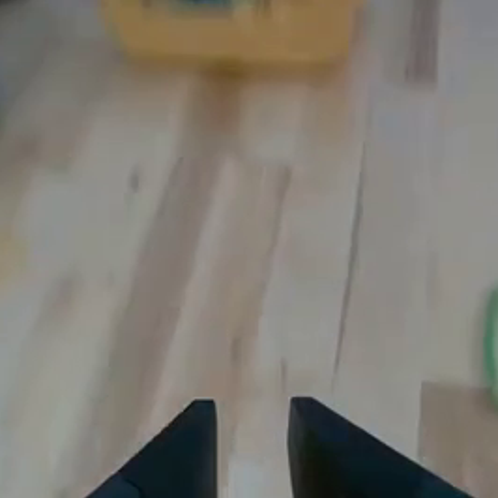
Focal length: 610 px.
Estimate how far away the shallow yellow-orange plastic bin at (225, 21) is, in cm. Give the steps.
True size ≈ 17.4 cm
Edge pixels: (109, 21), (356, 21)
Apparent size = 356 - 109 = 247 px
Depth = focal length * true size / apparent size = 610 * 17.4 / 247 = 43.0 cm
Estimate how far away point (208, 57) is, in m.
0.442
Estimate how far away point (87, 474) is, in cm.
30.5
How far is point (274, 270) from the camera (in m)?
0.355
